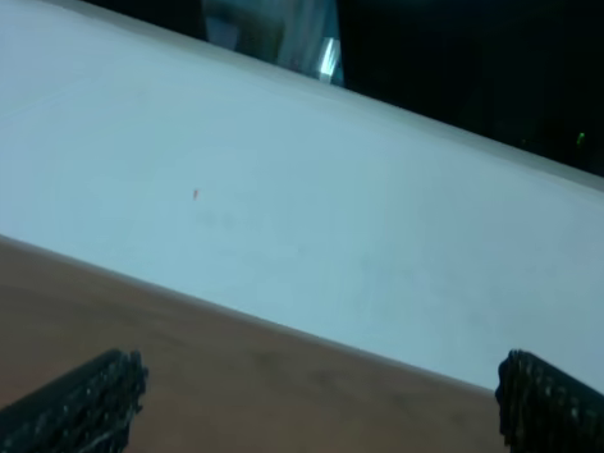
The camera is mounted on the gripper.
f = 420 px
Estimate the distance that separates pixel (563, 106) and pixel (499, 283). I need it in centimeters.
28.0 cm
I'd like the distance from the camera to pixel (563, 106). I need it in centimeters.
59.3 cm
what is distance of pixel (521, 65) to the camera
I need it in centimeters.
58.3 cm
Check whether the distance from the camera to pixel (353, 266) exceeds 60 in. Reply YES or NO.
NO
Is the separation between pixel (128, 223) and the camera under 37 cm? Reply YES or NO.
NO
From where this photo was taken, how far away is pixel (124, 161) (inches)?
24.7 in
